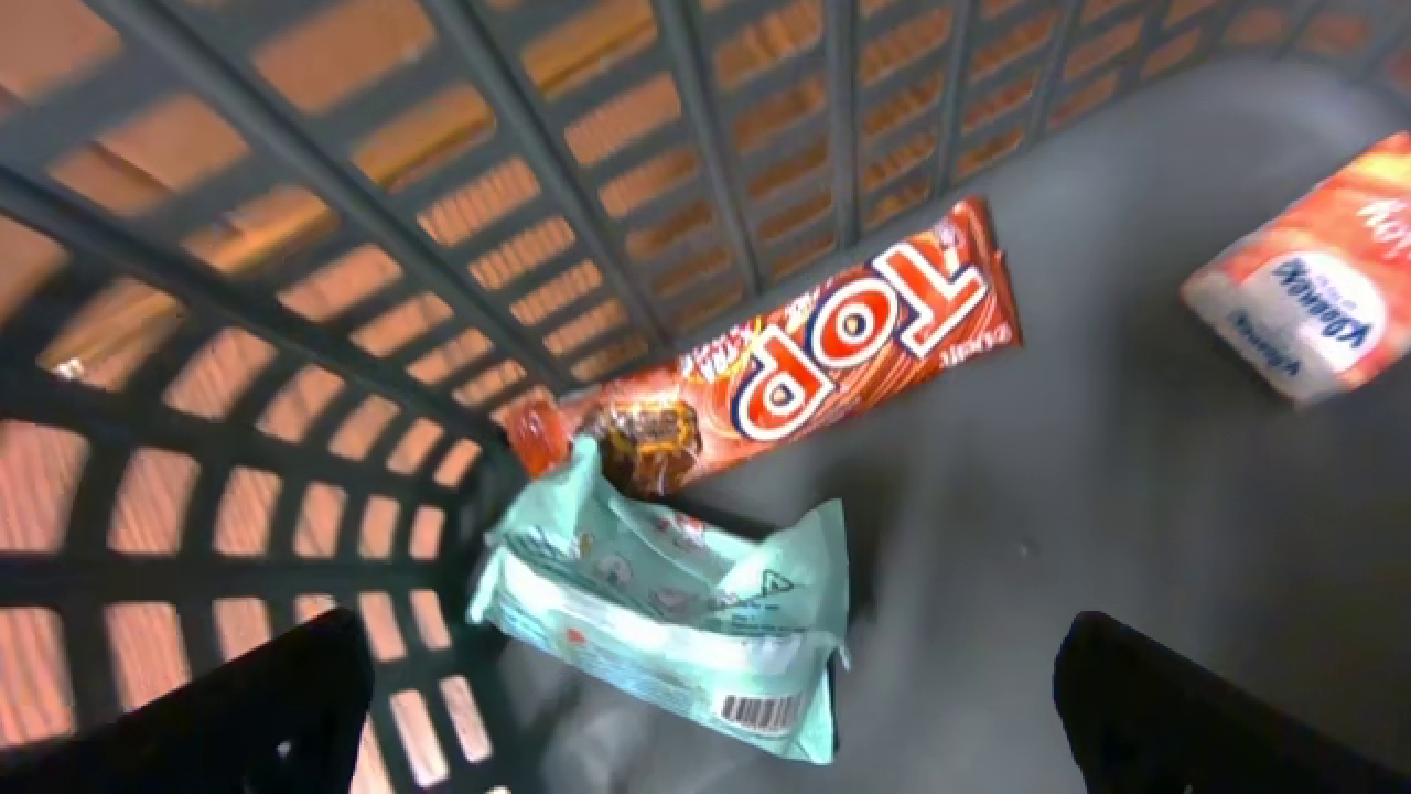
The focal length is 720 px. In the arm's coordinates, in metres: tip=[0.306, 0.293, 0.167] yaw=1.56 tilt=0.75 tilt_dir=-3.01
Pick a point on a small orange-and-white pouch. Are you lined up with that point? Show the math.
Small orange-and-white pouch: at (1312, 298)
Where the gripper would land if lowered vertically: (755, 628)
Error right in the image ≈ 0.171 m
Error up in the image ≈ 0.098 m
Image right, in the arm's axes = (cos(yaw), sin(yaw)) = (cos(1.56), sin(1.56)) = (0.011, 1.000)
Image up, in the arm's axes = (-sin(yaw), cos(yaw)) = (-1.000, 0.011)
Move = error right × image right + error up × image up = 0.171 × (0.011, 1.000) + 0.098 × (-1.000, 0.011) = (-0.096, 0.172) m
New position = tip + move = (0.306, 0.293) + (-0.096, 0.172) = (0.210, 0.465) m
Distance to move = √((-0.096)² + 0.172²) = 0.197 m
Lined up (within 0.02 m)? 0.197 ≥ 0.02, so no
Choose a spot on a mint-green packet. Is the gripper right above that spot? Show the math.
Mint-green packet: at (660, 607)
Where the gripper would land if lowered vertically: (755, 628)
Error right in the image ≈ -0.027 m
Error up in the image ≈ 0.006 m
Image right, in the arm's axes = (cos(yaw), sin(yaw)) = (cos(1.56), sin(1.56)) = (0.011, 1.000)
Image up, in the arm's axes = (-sin(yaw), cos(yaw)) = (-1.000, 0.011)
Move = error right × image right + error up × image up = -0.027 × (0.011, 1.000) + 0.006 × (-1.000, 0.011) = (-0.006, -0.027) m
New position = tip + move = (0.306, 0.293) + (-0.006, -0.027) = (0.300, 0.266) m
Distance to move = √((-0.006)² + (-0.027)²) = 0.028 m
Lined up (within 0.02 m)? 0.028 ≥ 0.02, so no
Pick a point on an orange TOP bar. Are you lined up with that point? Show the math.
Orange TOP bar: at (838, 351)
Where the gripper would land if lowered vertically: (755, 628)
Error right in the image ≈ 0.026 m
Error up in the image ≈ 0.085 m
Image right, in the arm's axes = (cos(yaw), sin(yaw)) = (cos(1.56), sin(1.56)) = (0.011, 1.000)
Image up, in the arm's axes = (-sin(yaw), cos(yaw)) = (-1.000, 0.011)
Move = error right × image right + error up × image up = 0.026 × (0.011, 1.000) + 0.085 × (-1.000, 0.011) = (-0.085, 0.027) m
New position = tip + move = (0.306, 0.293) + (-0.085, 0.027) = (0.221, 0.320) m
Distance to move = √((-0.085)² + 0.027²) = 0.089 m
Lined up (within 0.02 m)? 0.089 ≥ 0.02, so no
